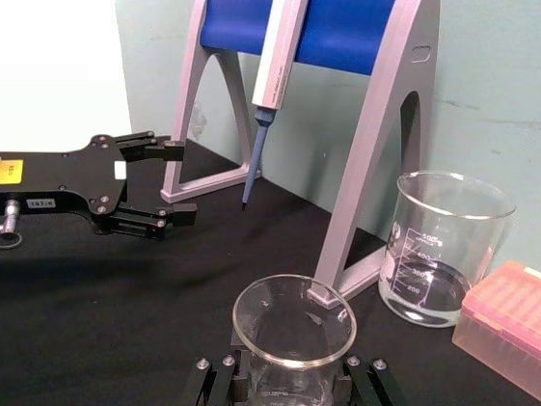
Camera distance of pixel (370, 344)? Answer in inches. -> 12.5 inches
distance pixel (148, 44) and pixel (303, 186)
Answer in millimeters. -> 519 millimeters
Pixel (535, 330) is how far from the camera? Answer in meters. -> 0.271 meters
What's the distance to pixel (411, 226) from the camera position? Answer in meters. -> 0.310 meters
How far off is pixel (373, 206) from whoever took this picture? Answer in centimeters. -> 46.8 centimeters
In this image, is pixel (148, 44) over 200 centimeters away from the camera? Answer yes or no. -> no
